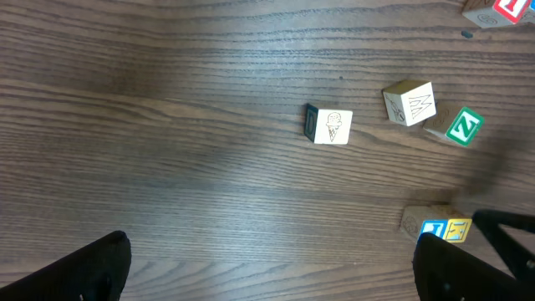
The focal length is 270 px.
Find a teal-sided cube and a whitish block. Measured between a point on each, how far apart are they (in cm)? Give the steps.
Teal-sided cube: pixel (456, 124), depth ≈ 24.5 cm
Whitish block: pixel (410, 99), depth ≈ 23.0 cm
Difference in the image plane ≈ 5.4 cm
Depth difference = 24.5 - 23.0 = 1.5 cm
Straight-line distance = √(difference in the image plane² + depth difference²) = √(5.4² + 1.5²) = 5.6 cm
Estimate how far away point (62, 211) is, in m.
0.24
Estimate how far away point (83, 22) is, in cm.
19.7
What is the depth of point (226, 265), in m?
0.29
